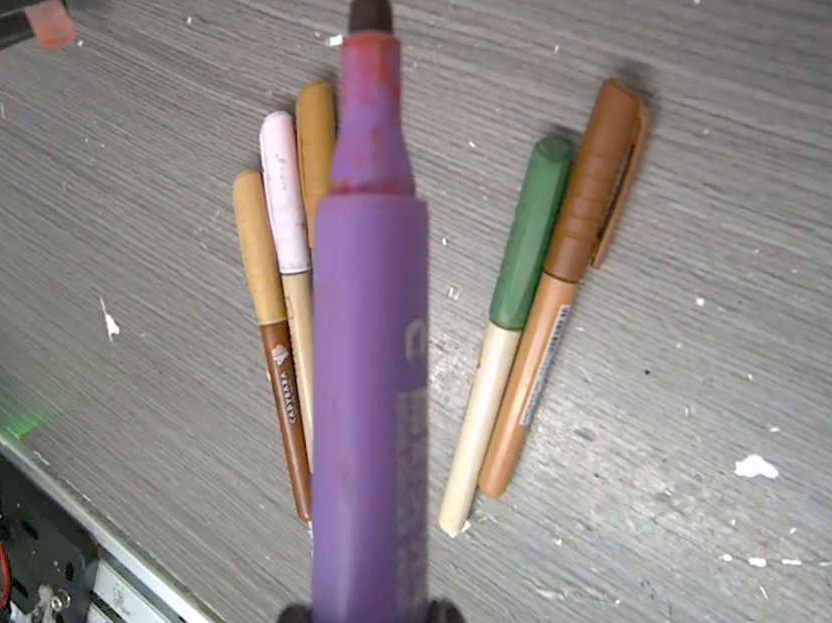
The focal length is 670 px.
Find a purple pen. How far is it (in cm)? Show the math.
Position in the image: (373, 219)
Opposite edges: (317, 417), (425, 418)
Size in the image = sqrt((425 - 317)^2 + (418 - 417)^2) = 108 px
Physical size ≈ 1.2 cm
Depth = focal length * physical size / size in the image = 670 * 1.2 / 108 = 7.4 cm
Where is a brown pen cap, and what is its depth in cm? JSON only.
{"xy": [620, 115], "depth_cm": 19.8}
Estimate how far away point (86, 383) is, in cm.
36.1
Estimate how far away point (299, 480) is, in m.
0.283
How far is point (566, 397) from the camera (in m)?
0.231
